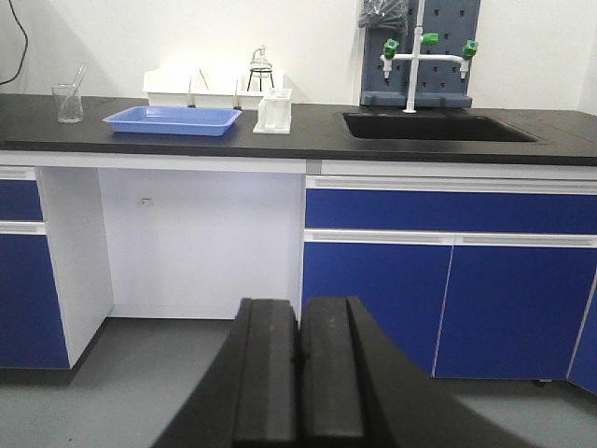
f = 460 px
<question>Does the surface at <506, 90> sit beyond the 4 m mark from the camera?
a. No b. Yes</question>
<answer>a</answer>
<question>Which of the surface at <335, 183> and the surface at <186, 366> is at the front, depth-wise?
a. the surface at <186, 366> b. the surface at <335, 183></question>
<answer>b</answer>
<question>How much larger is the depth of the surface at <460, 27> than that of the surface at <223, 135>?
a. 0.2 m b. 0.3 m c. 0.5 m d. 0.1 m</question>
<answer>c</answer>
